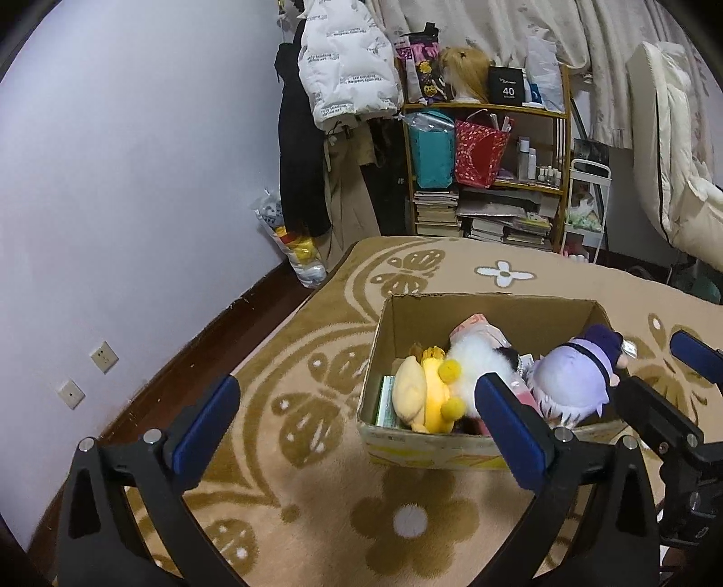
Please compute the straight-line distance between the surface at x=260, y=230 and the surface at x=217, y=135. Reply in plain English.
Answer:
A string stretched from the surface at x=260, y=230 to the surface at x=217, y=135 would measure 48.6 centimetres.
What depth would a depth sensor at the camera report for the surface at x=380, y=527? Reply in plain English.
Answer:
The range from the camera to the surface at x=380, y=527 is 19.2 centimetres.
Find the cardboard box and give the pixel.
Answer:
x=452, y=445
